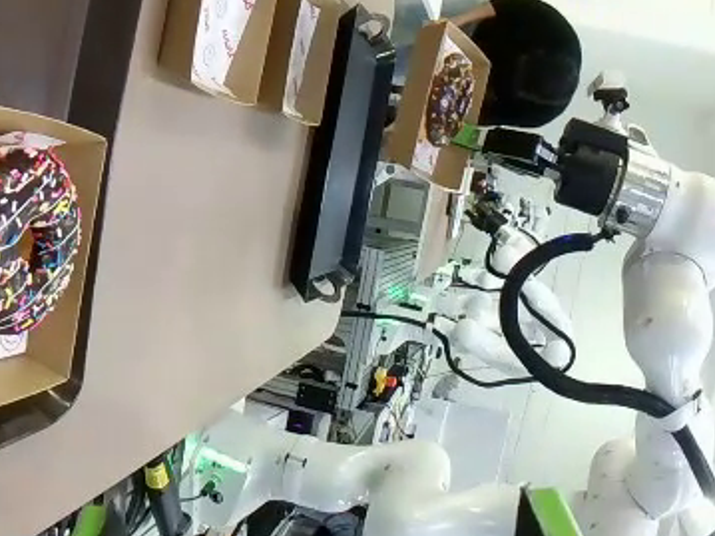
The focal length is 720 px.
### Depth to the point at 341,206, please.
41.7 inches

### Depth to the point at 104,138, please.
16.0 inches

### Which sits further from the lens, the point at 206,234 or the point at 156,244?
the point at 206,234

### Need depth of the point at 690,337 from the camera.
26.4 inches

